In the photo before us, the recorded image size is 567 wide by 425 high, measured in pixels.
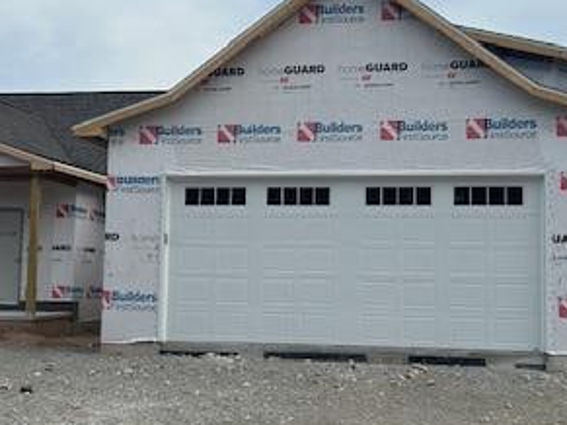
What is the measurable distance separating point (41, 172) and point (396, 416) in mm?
10420

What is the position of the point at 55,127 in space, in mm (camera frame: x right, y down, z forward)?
(-5582, -2081, 21921)

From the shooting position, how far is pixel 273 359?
12.8m

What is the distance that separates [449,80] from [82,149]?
11234mm

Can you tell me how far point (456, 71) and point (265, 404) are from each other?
5.86m

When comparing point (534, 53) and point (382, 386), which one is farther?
point (534, 53)

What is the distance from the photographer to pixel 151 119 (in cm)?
1367

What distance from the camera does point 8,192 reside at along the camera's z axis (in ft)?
63.0

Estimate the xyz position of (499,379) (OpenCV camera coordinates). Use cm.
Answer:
(278, 214, 1136)

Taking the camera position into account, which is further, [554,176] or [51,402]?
[554,176]

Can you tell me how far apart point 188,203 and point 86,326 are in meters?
6.42

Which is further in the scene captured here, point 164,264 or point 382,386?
point 164,264

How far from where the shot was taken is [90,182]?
19.0m

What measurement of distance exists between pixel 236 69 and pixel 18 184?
7687mm

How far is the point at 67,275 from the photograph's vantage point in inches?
754

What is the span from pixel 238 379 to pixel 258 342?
1.88 m

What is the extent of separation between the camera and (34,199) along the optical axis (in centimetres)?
1701

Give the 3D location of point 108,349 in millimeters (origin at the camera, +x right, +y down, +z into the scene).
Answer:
(-2642, 2072, 13507)

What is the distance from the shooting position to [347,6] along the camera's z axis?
521 inches

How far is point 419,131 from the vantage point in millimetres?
12763

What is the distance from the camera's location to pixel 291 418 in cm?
881
